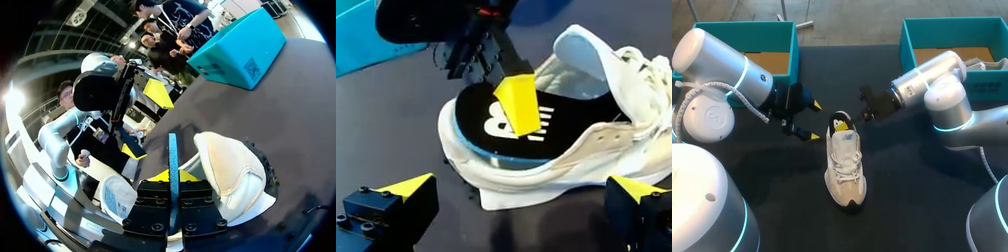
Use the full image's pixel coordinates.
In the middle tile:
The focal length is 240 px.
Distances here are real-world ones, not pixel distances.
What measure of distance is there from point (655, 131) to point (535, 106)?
0.341ft

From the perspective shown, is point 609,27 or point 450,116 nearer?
point 450,116

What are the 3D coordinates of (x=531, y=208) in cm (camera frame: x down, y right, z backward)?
(8.6, 2.7, -23.5)

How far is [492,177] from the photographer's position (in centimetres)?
17.5

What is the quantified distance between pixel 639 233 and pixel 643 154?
125 millimetres

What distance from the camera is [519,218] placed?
233 millimetres

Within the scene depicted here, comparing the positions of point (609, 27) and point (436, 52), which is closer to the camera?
point (609, 27)

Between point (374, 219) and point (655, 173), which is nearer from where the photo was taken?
point (374, 219)

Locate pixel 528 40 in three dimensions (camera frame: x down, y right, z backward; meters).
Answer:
(-0.137, 0.039, -0.361)

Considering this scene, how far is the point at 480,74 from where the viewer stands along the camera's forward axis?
0.631 feet

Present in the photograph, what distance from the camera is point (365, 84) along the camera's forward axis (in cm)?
42.2

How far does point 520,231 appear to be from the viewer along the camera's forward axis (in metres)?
0.225

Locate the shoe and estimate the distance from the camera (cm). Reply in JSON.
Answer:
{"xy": [658, 96], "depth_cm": 15.9}

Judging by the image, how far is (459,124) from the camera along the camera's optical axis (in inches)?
5.95

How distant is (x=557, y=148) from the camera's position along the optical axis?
6.35 inches

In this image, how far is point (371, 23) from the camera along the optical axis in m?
0.355

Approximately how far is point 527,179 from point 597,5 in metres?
0.357

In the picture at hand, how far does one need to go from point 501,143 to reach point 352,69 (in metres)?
0.483
